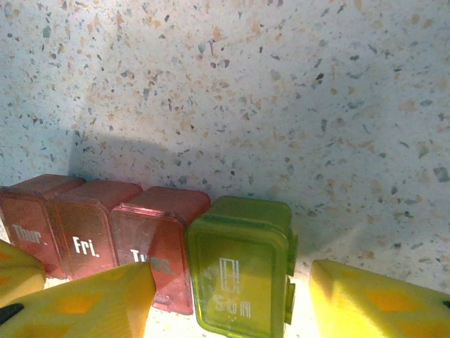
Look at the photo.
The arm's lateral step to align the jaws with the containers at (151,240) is 1.0 in left.
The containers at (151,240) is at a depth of 3.6 in.
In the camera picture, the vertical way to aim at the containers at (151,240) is up.
